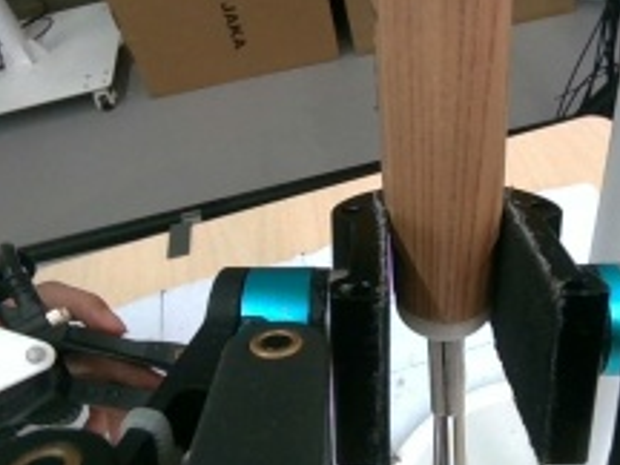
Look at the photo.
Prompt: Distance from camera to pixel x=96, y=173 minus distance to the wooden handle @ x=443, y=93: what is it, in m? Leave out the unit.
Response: 1.78

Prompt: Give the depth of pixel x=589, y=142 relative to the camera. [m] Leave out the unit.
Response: 0.58

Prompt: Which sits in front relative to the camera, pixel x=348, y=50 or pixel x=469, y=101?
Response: pixel x=469, y=101

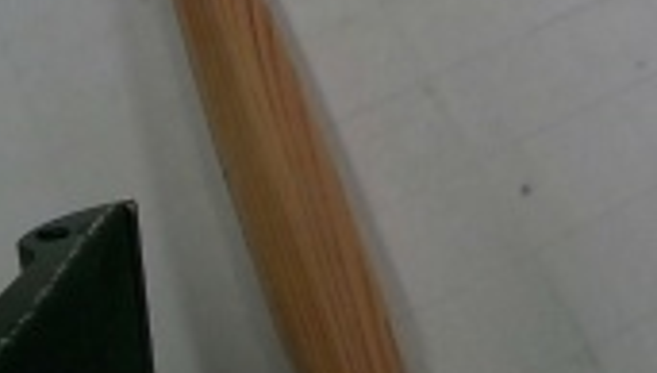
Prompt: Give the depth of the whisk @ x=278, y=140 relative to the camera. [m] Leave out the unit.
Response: 0.13

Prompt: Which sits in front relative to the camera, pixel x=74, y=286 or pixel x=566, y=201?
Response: pixel x=74, y=286

